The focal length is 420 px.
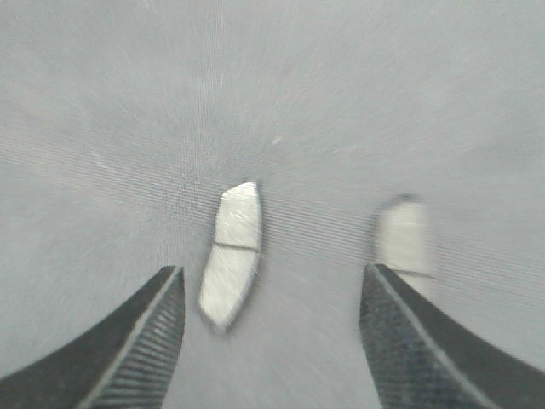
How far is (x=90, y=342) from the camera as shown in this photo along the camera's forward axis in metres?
0.082

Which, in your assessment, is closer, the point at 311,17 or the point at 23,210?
the point at 23,210

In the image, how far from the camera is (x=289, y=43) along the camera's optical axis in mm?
363

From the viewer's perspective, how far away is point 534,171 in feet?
1.015

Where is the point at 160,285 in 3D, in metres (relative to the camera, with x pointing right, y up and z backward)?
(-0.028, -0.024, -0.106)

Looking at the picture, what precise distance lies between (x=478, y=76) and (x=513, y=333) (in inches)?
7.65

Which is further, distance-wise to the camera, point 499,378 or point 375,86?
point 375,86

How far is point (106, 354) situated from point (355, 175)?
0.264 meters

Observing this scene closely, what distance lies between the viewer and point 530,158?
12.30 inches

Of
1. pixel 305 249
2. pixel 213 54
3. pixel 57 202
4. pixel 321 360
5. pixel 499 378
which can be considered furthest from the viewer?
pixel 213 54

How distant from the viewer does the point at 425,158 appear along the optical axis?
320 millimetres

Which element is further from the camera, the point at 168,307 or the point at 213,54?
the point at 213,54

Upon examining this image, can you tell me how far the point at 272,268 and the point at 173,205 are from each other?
0.302 ft

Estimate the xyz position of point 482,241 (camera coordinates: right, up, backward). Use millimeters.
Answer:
(149, -36, -298)

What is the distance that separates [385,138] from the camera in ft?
1.075

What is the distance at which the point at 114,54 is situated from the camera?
0.378 m

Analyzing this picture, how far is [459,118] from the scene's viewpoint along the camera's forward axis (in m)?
0.327

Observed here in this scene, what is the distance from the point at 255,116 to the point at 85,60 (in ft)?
0.545

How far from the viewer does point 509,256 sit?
0.963 ft

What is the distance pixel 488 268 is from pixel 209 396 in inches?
8.26

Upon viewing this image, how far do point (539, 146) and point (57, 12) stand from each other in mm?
431

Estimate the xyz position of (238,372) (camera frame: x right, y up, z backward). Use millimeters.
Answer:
(-23, -124, -288)

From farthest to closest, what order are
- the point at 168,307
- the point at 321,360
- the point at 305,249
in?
the point at 305,249, the point at 321,360, the point at 168,307
